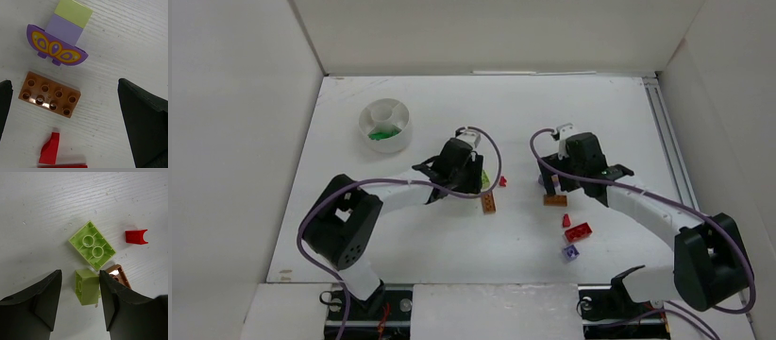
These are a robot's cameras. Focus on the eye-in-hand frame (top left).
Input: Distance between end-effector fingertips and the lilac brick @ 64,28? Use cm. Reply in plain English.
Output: 5.3 centimeters, roughly.
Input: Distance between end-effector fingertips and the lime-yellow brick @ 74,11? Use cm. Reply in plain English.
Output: 6.7 centimeters, roughly.
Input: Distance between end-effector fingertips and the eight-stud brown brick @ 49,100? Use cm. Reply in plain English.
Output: 6.5 centimeters, roughly.
